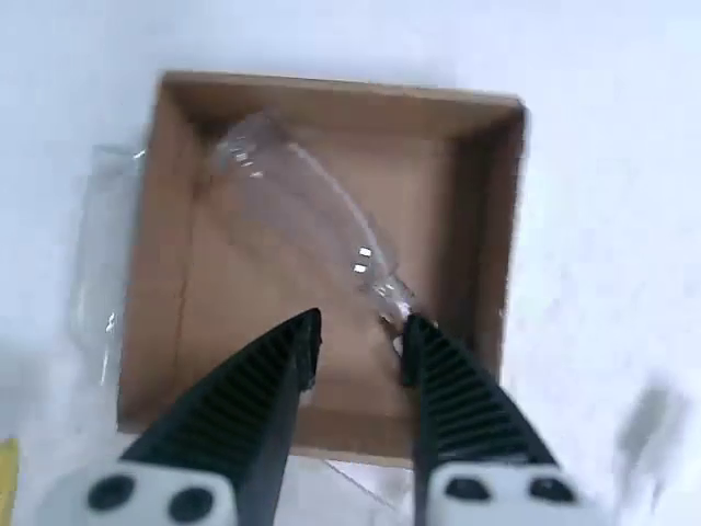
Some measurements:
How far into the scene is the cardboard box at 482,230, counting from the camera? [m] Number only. 0.246
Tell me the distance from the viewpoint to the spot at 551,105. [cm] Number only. 24.6
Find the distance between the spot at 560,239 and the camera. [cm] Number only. 24.3
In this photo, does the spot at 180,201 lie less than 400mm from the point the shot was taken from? Yes.
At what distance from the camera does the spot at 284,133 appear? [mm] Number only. 256
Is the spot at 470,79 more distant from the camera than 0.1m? Yes.
